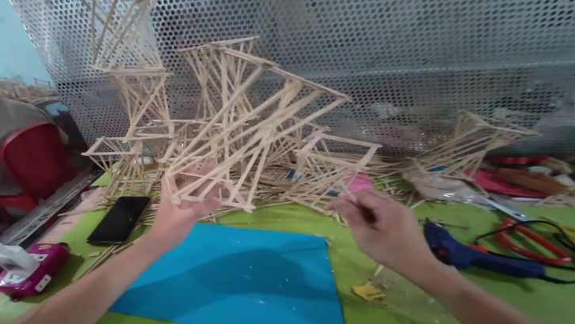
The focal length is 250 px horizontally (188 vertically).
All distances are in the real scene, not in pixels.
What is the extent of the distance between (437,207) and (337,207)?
0.327 metres

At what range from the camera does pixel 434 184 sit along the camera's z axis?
0.649 meters

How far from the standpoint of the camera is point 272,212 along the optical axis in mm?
485

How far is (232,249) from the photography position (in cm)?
36.7

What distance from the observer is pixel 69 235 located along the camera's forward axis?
0.336m

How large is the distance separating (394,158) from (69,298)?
792 mm

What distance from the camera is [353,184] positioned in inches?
24.94

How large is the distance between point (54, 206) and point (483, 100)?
3.722 ft

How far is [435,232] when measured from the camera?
0.460 m

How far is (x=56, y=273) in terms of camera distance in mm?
255

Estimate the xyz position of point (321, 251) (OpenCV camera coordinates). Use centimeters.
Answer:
(5.5, 18.8, 39.8)

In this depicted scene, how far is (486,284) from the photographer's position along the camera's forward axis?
0.395m

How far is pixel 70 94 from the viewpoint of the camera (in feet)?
1.762

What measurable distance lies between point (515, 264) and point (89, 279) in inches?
21.86

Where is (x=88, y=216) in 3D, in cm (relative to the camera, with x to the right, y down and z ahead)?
(-38.4, 13.5, 38.8)

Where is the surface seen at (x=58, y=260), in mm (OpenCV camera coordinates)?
(-343, 195, 269)

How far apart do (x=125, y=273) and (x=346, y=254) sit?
33.1 centimetres

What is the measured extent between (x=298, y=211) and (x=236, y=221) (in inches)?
4.94
